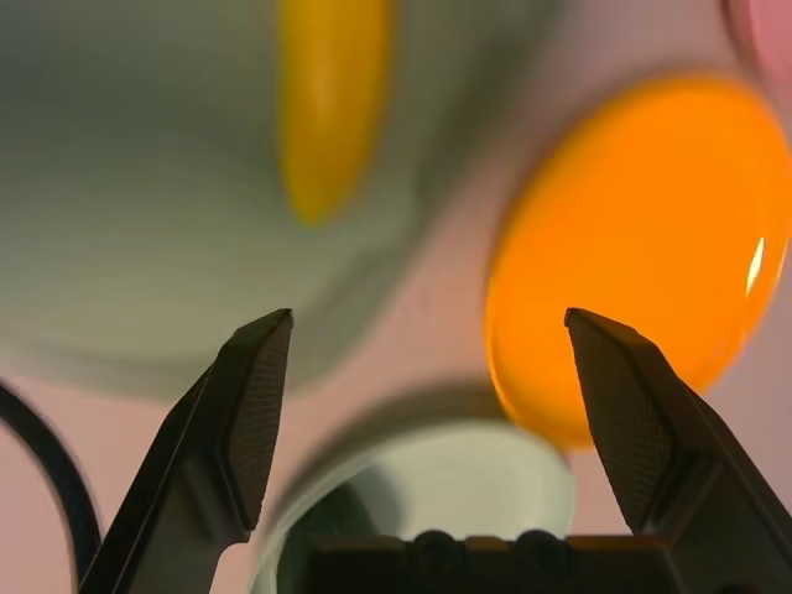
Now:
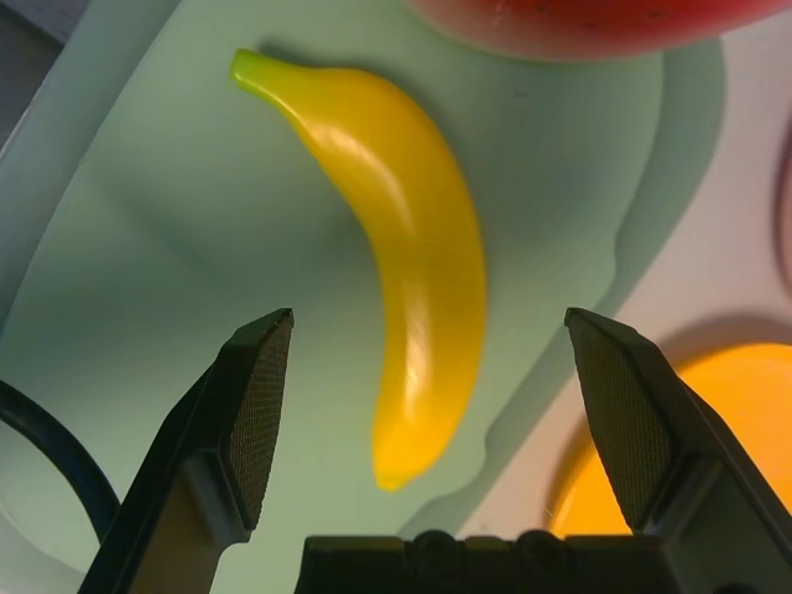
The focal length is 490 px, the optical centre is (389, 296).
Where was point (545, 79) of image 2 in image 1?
out of view
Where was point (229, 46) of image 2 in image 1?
out of view
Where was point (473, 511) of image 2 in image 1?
[420, 271]
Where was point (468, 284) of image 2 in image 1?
out of view
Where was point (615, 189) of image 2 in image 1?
out of view
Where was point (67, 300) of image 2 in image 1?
out of view
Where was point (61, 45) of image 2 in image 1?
out of view
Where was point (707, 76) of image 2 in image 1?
out of view
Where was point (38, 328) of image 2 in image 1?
out of view
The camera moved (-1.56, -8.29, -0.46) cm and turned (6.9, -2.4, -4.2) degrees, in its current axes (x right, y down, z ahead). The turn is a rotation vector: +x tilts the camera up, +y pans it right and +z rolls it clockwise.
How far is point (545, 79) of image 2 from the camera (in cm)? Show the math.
Same point in image 1: out of view, so can't triangulate
Depth ≈ 18.0 cm
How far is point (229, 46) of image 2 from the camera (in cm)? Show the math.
Same point in image 1: out of view, so can't triangulate
Depth ≈ 15.3 cm
